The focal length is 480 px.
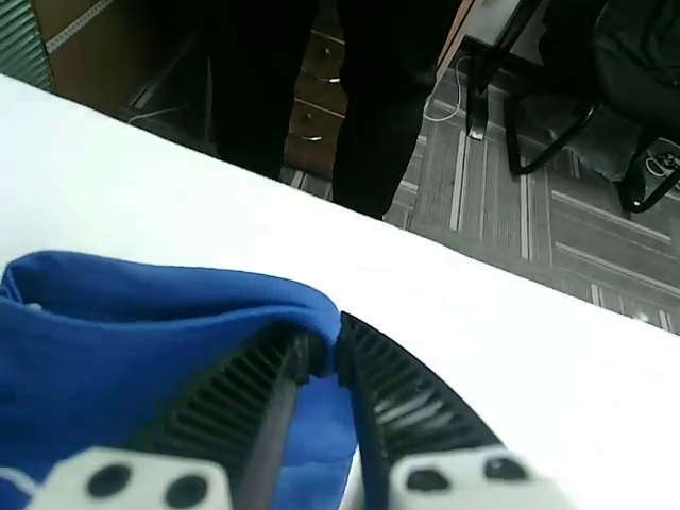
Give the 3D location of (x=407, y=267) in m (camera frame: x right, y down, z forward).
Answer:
(0.043, 0.009, 0.360)

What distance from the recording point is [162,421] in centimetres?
8.8

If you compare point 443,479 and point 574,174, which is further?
point 574,174

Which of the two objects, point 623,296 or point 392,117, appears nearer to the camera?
point 392,117

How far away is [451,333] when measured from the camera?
1.111ft

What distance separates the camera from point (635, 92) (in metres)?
1.254

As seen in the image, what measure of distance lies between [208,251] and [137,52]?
146.4 cm

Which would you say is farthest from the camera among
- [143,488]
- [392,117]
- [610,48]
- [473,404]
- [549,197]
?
[549,197]

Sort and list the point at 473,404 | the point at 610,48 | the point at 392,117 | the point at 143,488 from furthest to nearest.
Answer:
1. the point at 610,48
2. the point at 392,117
3. the point at 473,404
4. the point at 143,488

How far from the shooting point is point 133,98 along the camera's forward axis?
4.914ft

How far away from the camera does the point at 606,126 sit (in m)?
1.902

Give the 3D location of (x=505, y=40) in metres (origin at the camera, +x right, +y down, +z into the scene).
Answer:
(0.603, -0.835, 1.873)

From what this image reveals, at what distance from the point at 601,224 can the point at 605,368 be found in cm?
147.7

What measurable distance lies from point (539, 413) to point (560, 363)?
0.153ft

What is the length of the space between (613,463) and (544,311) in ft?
0.366

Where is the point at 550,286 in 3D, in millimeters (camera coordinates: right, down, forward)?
(592, 91, 1417)

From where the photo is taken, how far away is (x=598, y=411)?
334 mm

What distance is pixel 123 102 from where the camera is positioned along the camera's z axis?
4.891 ft

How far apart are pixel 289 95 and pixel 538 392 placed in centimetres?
72.7

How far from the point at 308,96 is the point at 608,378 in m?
1.053

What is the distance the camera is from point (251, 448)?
0.275 feet

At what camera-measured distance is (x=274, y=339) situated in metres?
0.120
